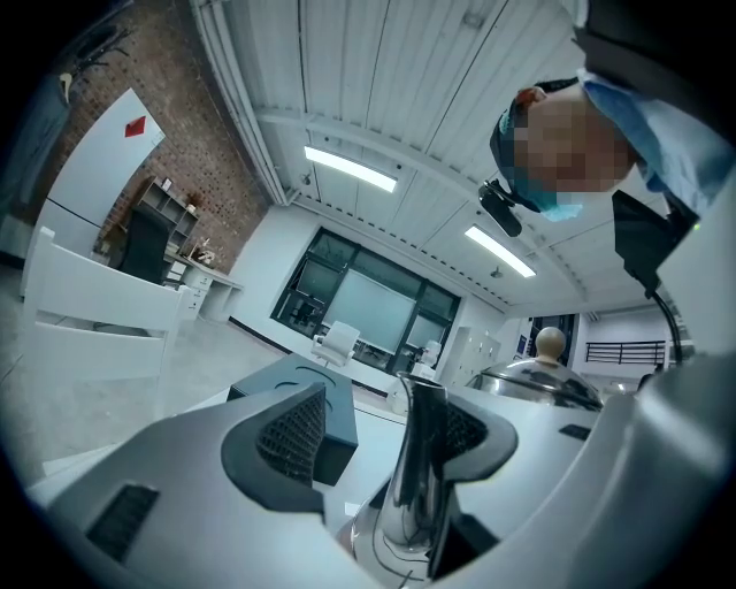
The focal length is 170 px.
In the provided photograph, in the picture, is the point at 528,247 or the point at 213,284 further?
the point at 213,284

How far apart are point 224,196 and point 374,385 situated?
13.075 feet

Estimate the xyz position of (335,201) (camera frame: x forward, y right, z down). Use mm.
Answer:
(3028, -696, -1815)

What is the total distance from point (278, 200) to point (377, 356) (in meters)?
3.61

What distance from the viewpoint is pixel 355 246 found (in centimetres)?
360.0

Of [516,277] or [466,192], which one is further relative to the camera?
[516,277]

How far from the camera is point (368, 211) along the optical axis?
2901mm

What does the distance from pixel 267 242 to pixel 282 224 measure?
460 millimetres

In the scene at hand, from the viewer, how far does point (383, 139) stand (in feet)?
4.74

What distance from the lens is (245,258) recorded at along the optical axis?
2904 millimetres

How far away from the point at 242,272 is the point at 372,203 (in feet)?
8.85

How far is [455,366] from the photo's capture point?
281.6 centimetres

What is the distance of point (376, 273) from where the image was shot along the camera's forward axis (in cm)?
359.2

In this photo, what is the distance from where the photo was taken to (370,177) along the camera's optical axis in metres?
1.70

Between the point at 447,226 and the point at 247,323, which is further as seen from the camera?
the point at 247,323

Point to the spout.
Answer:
(420,460)

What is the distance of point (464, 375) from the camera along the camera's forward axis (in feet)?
9.04

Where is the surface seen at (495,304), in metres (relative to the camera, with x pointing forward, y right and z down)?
(3.507, 2.792, 0.147)
